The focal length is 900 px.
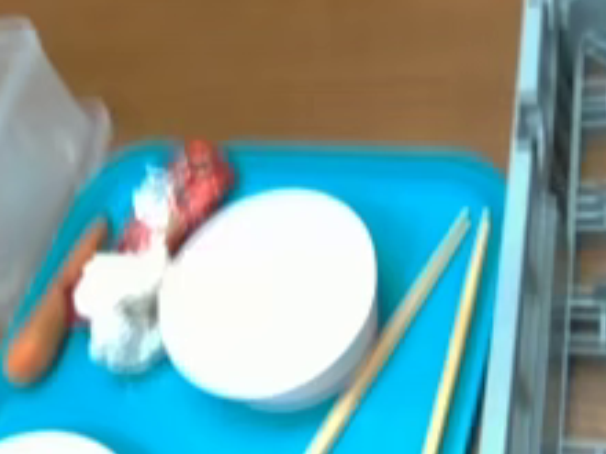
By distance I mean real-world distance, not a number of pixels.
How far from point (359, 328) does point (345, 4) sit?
31.0cm

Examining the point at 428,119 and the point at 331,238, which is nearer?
the point at 331,238

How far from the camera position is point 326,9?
0.662 m

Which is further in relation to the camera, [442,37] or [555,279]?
[442,37]

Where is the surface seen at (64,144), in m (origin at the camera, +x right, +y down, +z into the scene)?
(-0.170, -0.059, 0.628)

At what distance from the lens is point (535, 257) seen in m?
0.391

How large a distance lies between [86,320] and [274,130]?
182 millimetres

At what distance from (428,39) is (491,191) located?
5.92 inches

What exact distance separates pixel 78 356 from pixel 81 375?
0.015 metres

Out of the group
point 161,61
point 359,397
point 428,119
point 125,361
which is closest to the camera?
point 359,397

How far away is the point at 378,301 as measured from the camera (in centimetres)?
49.4

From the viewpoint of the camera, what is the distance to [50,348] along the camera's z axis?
539 millimetres

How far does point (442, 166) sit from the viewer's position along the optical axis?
1.709 ft

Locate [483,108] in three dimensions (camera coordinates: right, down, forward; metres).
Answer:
(0.110, -0.073, 0.552)

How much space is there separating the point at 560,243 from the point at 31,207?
0.348m

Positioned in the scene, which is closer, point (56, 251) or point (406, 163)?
point (406, 163)

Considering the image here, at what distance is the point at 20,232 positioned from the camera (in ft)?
1.918

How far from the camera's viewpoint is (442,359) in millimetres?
460

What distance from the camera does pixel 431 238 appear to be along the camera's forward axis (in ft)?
1.663

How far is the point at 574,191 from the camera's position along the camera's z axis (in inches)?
18.51

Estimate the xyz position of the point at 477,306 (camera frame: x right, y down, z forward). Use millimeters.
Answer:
(90, 41, 469)

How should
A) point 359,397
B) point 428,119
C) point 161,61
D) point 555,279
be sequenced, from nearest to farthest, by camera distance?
point 555,279 → point 359,397 → point 428,119 → point 161,61

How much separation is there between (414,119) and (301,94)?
0.091m
